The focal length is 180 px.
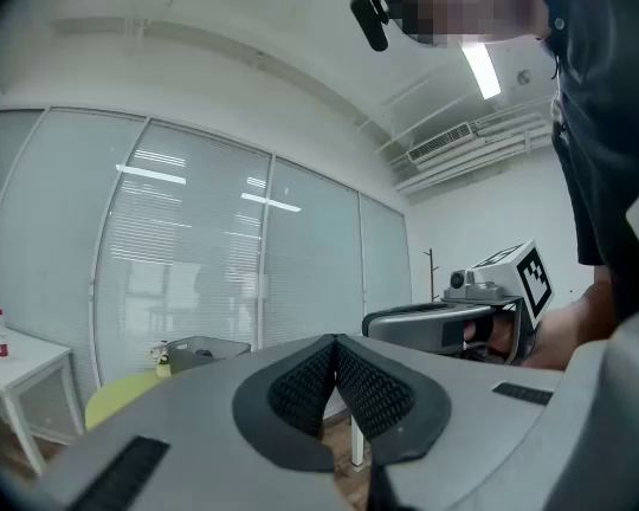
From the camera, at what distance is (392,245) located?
87.92 inches

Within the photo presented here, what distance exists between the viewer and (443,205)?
2254 mm

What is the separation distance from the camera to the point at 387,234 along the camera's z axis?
7.234 ft

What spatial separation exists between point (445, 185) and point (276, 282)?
2.75m

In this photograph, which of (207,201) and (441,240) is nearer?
(207,201)

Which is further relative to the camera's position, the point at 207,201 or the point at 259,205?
the point at 259,205

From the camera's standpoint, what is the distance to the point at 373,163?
2313mm

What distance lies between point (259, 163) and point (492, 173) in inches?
117.91

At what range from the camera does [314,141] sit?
1752mm

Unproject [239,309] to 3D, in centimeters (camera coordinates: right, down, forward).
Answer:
(-54.5, 36.8, 115.7)

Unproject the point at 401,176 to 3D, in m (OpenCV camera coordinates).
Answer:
(1.383, -1.338, 2.676)

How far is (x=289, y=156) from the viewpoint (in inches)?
60.45

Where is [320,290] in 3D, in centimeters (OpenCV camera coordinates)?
(0.3, 30.1, 152.5)

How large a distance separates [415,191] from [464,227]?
0.93m

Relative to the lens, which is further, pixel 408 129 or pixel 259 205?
pixel 408 129

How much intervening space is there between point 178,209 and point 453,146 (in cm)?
293.4

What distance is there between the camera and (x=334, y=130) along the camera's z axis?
197.6 centimetres

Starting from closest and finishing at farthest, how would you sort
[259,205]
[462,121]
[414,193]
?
[259,205], [462,121], [414,193]

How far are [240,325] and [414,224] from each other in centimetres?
265.6

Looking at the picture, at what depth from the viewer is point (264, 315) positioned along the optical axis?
1.24 m

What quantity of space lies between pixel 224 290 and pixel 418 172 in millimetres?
3021

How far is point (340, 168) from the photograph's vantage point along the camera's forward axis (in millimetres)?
1906

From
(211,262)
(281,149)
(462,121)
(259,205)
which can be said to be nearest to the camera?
(211,262)
